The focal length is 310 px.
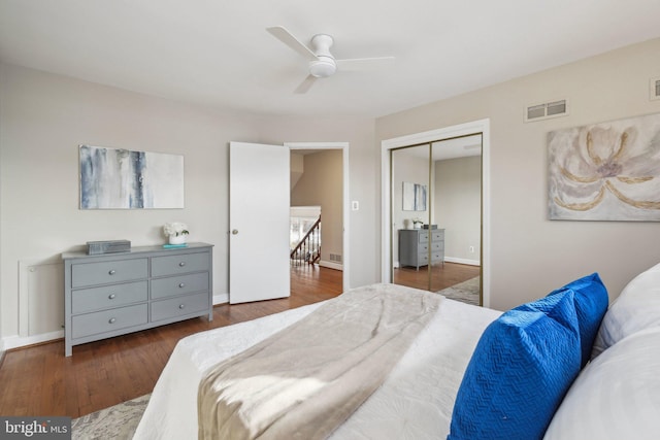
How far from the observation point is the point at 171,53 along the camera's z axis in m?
2.56

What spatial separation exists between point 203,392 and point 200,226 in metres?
3.02

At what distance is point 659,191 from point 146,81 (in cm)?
447

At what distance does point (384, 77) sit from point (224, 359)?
9.18 ft

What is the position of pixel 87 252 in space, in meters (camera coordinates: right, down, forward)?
(-2.29, 0.31, 2.96)

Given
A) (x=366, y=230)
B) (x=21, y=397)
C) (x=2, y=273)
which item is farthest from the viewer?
(x=366, y=230)

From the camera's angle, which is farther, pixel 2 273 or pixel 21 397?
pixel 2 273

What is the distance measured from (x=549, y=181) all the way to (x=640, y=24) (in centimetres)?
121

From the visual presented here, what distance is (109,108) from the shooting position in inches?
127

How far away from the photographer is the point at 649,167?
91.7 inches

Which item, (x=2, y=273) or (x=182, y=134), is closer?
(x=2, y=273)

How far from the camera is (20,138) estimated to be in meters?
2.78

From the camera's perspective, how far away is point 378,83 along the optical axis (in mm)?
3180

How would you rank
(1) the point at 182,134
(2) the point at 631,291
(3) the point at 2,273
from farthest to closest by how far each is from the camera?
1. (1) the point at 182,134
2. (3) the point at 2,273
3. (2) the point at 631,291

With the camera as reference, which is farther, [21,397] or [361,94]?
[361,94]

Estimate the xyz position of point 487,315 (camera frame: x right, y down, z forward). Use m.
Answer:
(0.89, 0.54, 1.76)

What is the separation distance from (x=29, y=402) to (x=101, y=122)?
8.19ft

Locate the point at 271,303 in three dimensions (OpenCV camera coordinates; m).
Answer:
(-0.76, 1.09, 4.07)

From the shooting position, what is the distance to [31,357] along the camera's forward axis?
2605 millimetres

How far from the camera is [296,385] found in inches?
40.6

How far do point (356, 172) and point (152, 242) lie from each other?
265 centimetres

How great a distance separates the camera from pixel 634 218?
2398 millimetres

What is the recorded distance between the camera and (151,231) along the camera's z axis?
11.4 ft
